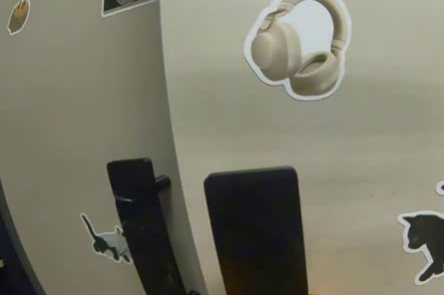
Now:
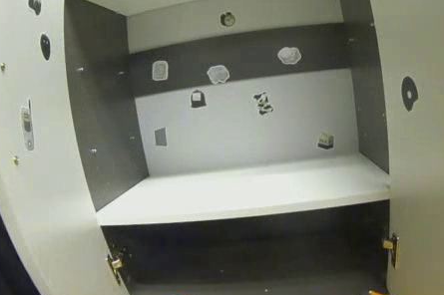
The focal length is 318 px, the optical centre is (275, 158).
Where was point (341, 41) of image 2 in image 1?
hidden
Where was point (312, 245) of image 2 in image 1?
out of view
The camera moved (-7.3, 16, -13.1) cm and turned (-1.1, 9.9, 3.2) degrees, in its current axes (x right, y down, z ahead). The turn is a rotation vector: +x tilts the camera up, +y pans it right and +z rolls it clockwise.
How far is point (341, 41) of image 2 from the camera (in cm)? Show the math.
Same point in image 1: hidden, so can't triangulate
Depth ≈ 67.2 cm
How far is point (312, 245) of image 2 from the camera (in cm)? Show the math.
Same point in image 1: out of view, so can't triangulate
Depth ≈ 69.8 cm
